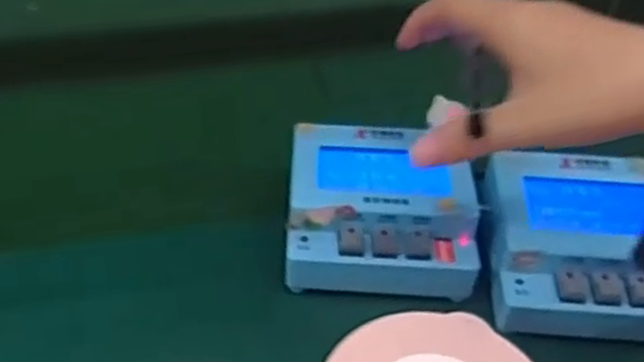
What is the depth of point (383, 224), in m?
0.436
